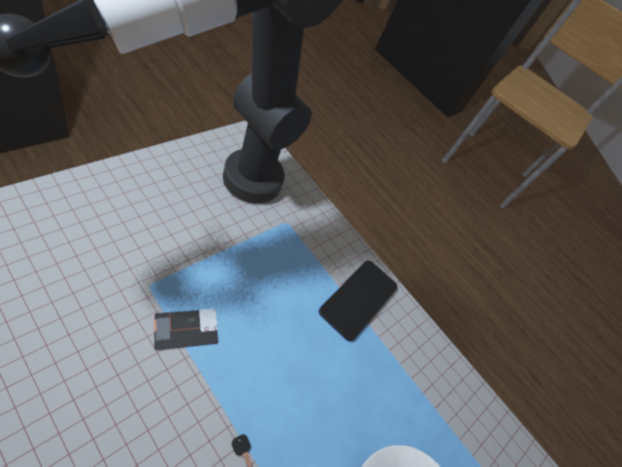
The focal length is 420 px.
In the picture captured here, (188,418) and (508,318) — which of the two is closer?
(188,418)

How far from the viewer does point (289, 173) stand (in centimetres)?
83.4

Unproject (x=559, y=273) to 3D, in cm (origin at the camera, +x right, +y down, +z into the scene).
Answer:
(119.6, 19.4, 202.9)

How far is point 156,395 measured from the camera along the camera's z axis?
21.27 inches

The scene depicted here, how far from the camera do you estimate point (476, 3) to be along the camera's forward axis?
7.073 feet

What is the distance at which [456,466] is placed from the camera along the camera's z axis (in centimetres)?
60.2

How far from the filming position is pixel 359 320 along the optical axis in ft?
2.235

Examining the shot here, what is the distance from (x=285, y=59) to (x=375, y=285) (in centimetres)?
39.4

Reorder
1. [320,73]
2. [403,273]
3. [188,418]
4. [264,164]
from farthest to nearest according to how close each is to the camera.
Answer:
1. [320,73]
2. [403,273]
3. [264,164]
4. [188,418]

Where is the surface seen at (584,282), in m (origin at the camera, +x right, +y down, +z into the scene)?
(1.330, 0.239, 2.048)

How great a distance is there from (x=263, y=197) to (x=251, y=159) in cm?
7.6

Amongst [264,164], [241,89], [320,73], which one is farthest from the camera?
[320,73]

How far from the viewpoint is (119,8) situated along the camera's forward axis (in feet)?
1.100

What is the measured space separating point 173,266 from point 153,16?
0.387 meters

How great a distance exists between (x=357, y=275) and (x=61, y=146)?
55.03 inches

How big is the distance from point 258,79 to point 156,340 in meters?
0.383

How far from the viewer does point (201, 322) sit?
2.000ft

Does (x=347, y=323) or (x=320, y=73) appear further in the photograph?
(x=320, y=73)

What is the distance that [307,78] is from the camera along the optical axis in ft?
7.629

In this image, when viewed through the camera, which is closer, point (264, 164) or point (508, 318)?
point (264, 164)

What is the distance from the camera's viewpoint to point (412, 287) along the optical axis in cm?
171.4

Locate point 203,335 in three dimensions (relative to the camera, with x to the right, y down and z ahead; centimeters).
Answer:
(-15.3, 14.5, 60.0)

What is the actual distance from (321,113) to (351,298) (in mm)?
1653
